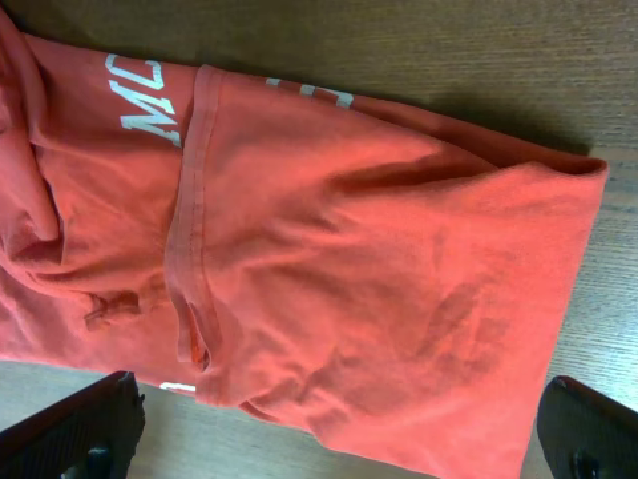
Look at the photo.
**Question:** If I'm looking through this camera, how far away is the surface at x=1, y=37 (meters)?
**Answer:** 0.283 m

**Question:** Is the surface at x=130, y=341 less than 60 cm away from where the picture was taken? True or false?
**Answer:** True

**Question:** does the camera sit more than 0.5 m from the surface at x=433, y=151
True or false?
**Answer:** False

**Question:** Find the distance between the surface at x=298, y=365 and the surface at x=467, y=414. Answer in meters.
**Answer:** 0.102 m

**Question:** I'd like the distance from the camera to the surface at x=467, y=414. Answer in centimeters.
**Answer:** 23.4 cm

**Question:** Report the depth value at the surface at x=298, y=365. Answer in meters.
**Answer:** 0.266 m

